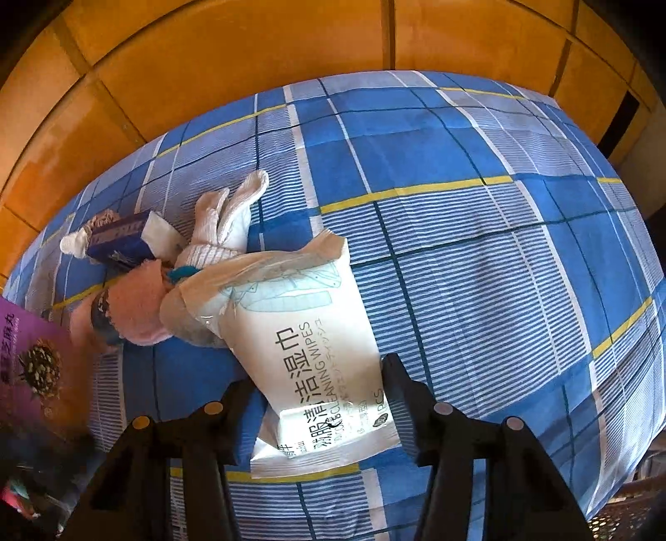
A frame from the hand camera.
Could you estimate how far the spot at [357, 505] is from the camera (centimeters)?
approx. 10 centimeters
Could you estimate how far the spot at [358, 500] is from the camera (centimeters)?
approx. 10 centimeters
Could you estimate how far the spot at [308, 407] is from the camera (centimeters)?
approx. 9 centimeters
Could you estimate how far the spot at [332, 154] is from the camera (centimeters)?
approx. 18 centimeters
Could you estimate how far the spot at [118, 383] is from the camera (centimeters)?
approx. 14 centimeters
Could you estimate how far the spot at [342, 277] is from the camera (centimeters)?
approx. 11 centimeters
